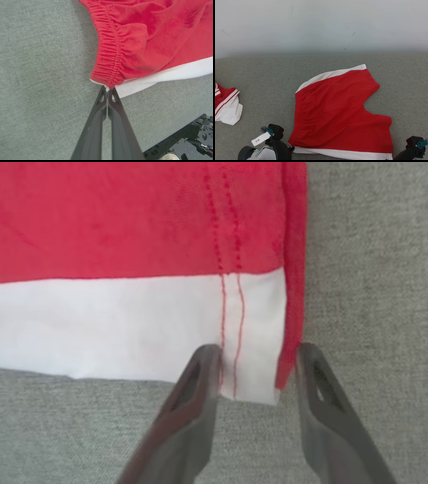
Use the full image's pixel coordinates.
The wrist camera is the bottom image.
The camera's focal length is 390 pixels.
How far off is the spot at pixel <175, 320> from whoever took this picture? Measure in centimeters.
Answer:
Looks like 10.9 cm.
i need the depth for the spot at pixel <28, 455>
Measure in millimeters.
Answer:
146 mm, roughly.
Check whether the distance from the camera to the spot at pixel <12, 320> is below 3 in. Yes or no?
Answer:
no
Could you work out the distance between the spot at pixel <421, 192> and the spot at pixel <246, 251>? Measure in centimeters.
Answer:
Approximately 4.6 cm.
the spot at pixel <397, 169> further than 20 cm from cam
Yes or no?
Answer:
no
